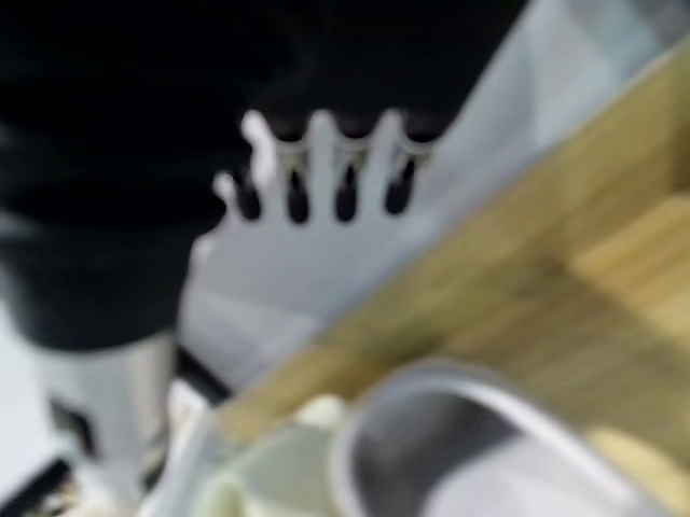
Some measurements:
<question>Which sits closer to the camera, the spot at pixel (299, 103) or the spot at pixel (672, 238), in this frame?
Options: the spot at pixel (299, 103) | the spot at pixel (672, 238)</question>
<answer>the spot at pixel (299, 103)</answer>
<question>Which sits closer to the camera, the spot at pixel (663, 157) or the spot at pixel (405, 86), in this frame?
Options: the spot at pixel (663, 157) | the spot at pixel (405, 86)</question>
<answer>the spot at pixel (405, 86)</answer>
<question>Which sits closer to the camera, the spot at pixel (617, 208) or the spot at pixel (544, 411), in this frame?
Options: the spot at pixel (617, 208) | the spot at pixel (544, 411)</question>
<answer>the spot at pixel (544, 411)</answer>
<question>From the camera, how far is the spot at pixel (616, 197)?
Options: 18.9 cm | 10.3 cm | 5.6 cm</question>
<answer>18.9 cm</answer>
